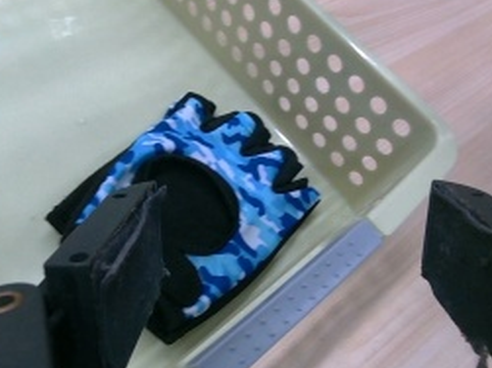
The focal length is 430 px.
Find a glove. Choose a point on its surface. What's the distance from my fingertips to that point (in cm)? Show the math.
Where the fingertips would meet: at (297, 206), depth ≈ 11.4 cm
Glove: at (238, 204), depth ≈ 20.8 cm
Forward = object depth - fingertip depth = 20.8 - 11.4 = 9.4 cm
Right of the fingertips ≈ -2.1 cm
Down from the fingertips ≈ 0.5 cm
Straight-line distance = √(forward² + right² + down²) = √(9.4² + (-2.1)² + 0.5²) = 9.6 cm
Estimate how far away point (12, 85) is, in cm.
24.0
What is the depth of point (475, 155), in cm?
29.7
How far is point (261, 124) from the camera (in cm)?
24.1
